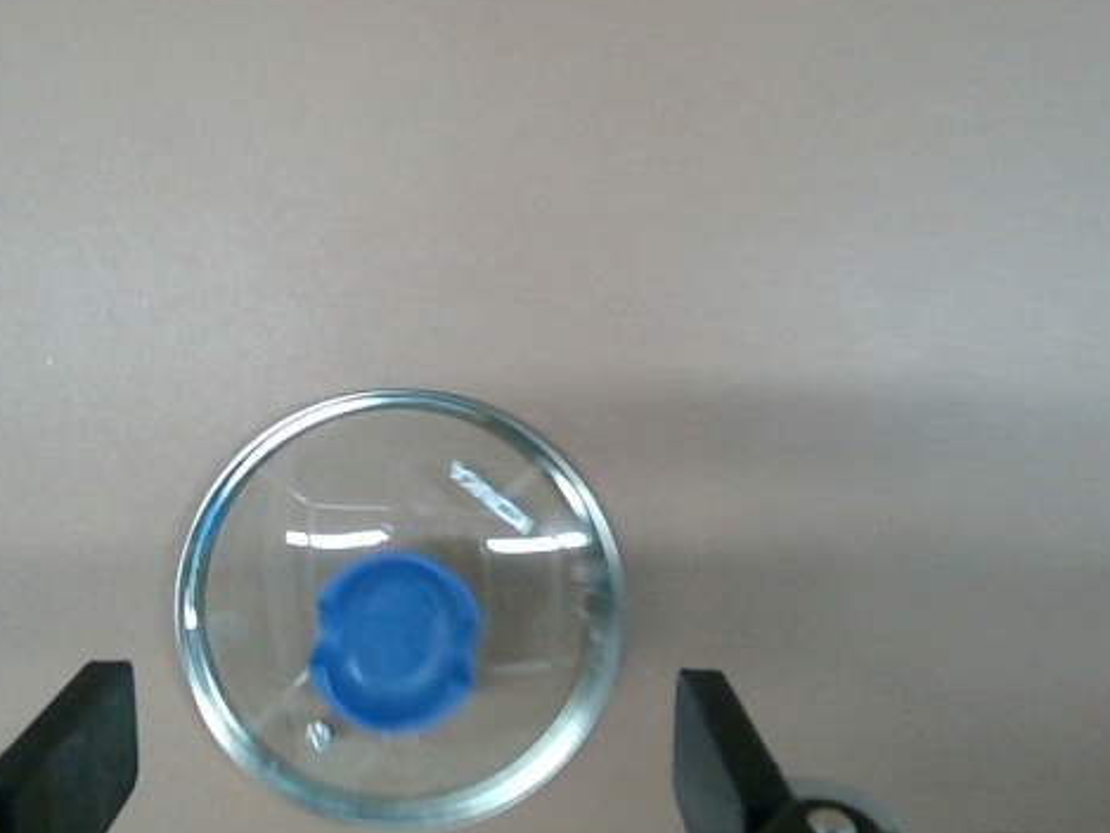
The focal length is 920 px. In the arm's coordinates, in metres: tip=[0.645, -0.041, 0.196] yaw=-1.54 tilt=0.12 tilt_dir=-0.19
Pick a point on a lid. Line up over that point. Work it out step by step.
Lid: pixel (401, 566)
Spot straight below the gripper: (423, 573)
Gap right in the picture ≈ -0.008 m
Gap up in the picture ≈ 0.002 m
Picture right, in the arm's axes = (cos(yaw), sin(yaw)) = (cos(-1.54), sin(-1.54)) = (0.031, -1.000)
Picture up, in the arm's axes = (-sin(yaw), cos(yaw)) = (1.000, 0.031)
Move = gap right * picture right + gap up * picture up = -0.008 * (0.031, -1.000) + 0.002 * (1.000, 0.031) = (0.002, 0.008) m
New position = tip + move = (0.645, -0.041) + (0.002, 0.008) = (0.647, -0.033) m
Length of the move = sqrt(0.002^2 + 0.008^2) = 0.008 m
Already lined up (within 0.02 m)? 0.008 < 0.02, so yes
